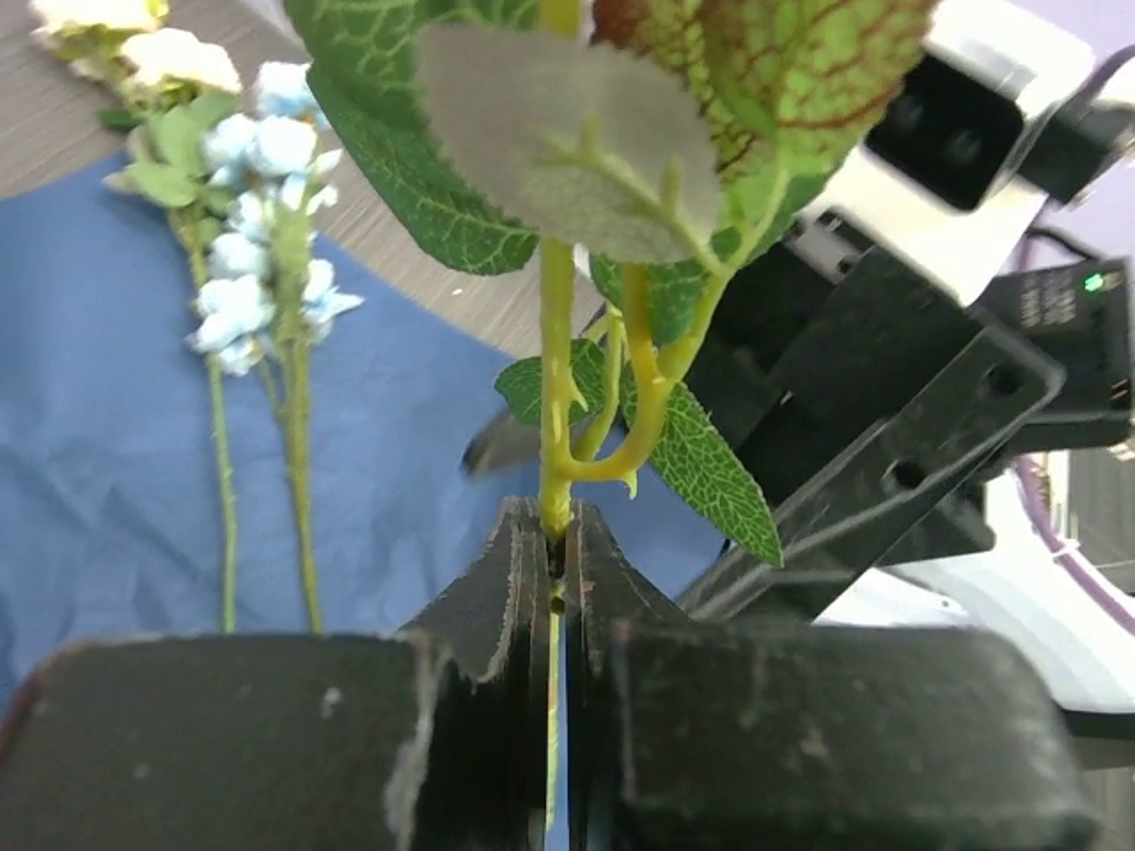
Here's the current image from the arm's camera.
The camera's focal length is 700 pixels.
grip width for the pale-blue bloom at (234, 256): 39 mm
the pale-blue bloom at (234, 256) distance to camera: 476 mm
